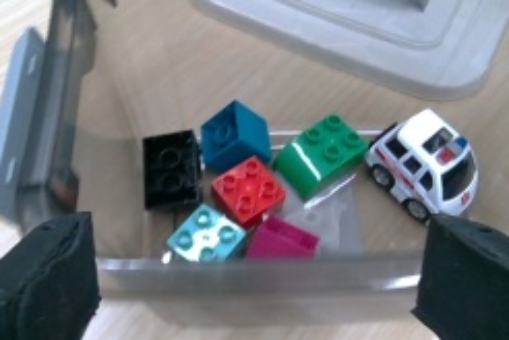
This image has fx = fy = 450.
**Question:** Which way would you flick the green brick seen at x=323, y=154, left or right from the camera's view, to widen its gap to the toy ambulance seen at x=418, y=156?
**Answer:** left

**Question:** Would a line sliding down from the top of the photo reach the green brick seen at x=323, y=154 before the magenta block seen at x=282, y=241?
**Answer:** yes

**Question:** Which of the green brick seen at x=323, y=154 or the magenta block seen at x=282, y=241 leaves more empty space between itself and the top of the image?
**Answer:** the magenta block

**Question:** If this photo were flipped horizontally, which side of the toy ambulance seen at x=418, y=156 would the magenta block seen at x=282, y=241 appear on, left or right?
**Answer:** right

